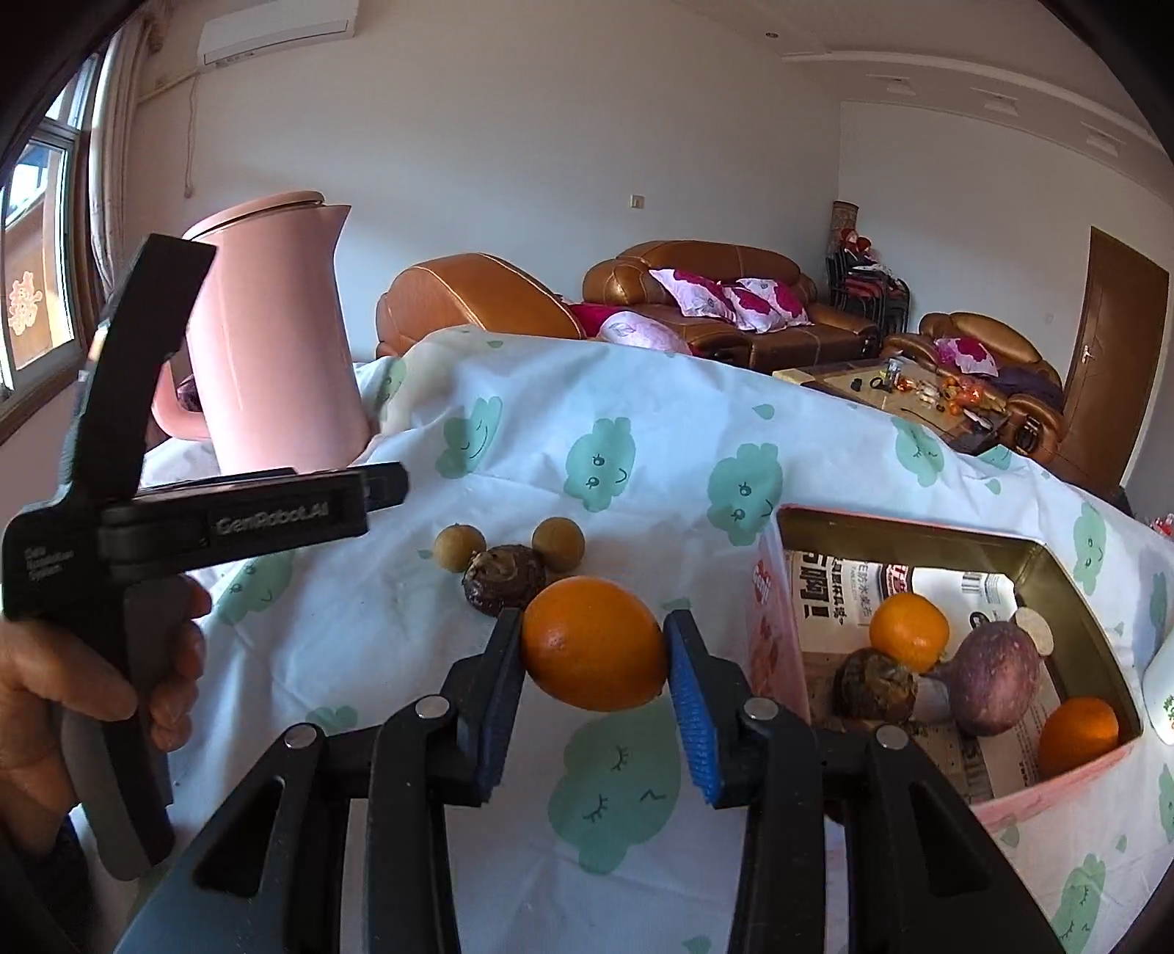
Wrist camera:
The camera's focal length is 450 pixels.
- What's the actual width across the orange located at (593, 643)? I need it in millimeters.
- Approx. 35 millimeters
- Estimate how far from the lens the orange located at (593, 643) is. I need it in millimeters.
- Approx. 101 millimeters
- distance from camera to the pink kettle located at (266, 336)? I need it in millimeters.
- Approx. 227 millimeters
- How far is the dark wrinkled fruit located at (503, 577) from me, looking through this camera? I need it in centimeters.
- Approx. 19.3 centimeters
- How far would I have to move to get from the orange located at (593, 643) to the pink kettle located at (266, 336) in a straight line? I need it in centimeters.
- Approx. 29.0 centimeters
